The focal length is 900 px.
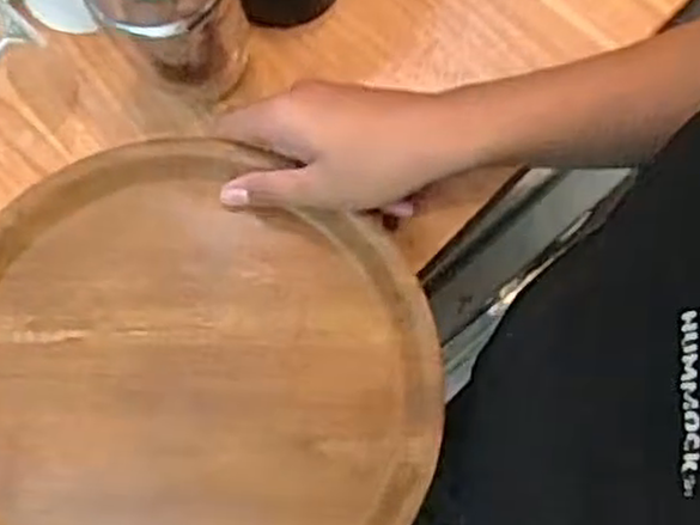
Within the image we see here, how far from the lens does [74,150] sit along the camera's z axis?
0.59 m

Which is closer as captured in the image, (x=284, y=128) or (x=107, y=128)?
(x=284, y=128)

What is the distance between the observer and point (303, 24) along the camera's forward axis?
23.56 inches

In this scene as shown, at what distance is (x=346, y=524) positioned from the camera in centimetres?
50.2

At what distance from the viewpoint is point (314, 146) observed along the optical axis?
500mm

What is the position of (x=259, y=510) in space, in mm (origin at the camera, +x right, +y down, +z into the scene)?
(-52, 143, 512)

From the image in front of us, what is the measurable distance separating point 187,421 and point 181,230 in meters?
0.11

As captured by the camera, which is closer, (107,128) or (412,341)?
(412,341)

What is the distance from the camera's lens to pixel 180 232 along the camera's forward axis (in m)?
0.54

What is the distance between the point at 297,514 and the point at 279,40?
30.2 centimetres

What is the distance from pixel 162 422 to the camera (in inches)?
20.50

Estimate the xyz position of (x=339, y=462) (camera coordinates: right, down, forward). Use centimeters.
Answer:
(-0.6, 11.5, 51.1)

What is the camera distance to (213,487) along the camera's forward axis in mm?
514

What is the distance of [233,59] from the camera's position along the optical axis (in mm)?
579

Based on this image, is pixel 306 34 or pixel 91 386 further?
pixel 306 34

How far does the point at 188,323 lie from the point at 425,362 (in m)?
0.14

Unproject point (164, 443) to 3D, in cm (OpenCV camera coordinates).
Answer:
(-10.7, 10.5, 51.9)

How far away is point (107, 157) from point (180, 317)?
0.341ft

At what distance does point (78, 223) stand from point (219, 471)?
0.557ft

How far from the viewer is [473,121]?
0.49 metres

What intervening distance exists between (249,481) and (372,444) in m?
0.07
